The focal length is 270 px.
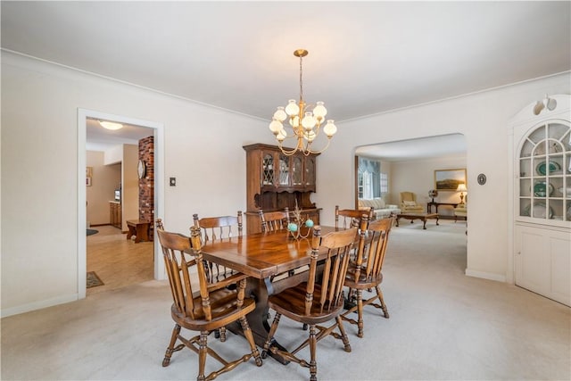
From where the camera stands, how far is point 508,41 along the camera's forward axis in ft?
7.68

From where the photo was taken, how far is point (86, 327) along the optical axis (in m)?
2.35

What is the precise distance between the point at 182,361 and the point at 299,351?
2.72 feet

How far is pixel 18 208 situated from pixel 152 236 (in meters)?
3.69

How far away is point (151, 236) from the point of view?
6.12 meters

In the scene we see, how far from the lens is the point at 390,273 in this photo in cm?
379

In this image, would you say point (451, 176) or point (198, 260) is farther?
point (451, 176)

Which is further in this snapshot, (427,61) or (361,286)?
(427,61)

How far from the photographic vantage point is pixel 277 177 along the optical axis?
15.4 ft

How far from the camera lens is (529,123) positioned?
10.3 feet

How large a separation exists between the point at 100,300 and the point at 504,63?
4.87m

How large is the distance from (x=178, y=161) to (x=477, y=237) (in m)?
4.20

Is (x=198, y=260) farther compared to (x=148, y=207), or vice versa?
(x=148, y=207)

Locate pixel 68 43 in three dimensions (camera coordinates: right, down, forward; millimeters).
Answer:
(-1883, -1276, 2357)

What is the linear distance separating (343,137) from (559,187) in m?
3.00

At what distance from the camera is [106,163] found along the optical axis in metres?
8.74

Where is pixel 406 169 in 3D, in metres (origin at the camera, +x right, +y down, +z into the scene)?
(5.30, -0.90, 11.91)

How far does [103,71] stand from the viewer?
2.90 metres

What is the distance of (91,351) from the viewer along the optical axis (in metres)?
2.00

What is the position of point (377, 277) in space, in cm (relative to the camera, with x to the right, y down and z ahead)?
(80, 75, 234)

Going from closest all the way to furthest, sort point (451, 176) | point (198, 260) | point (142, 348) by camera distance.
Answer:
1. point (198, 260)
2. point (142, 348)
3. point (451, 176)

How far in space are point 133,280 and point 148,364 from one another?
6.51ft

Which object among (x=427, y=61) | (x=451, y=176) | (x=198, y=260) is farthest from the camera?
(x=451, y=176)
